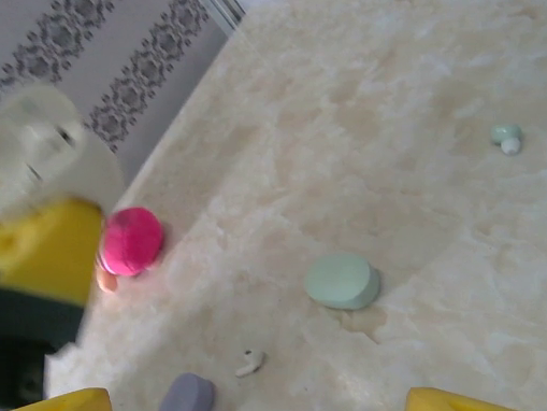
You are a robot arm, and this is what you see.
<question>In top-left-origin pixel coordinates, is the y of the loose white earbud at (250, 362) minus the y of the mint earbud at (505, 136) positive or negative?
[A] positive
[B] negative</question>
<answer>[A] positive</answer>
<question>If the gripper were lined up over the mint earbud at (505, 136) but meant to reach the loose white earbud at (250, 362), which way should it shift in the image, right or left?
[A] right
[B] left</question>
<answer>[B] left</answer>
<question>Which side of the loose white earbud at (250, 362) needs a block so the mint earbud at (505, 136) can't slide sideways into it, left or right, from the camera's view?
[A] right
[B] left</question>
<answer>[A] right</answer>
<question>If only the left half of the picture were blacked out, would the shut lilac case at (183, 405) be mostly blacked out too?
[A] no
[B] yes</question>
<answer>[B] yes</answer>
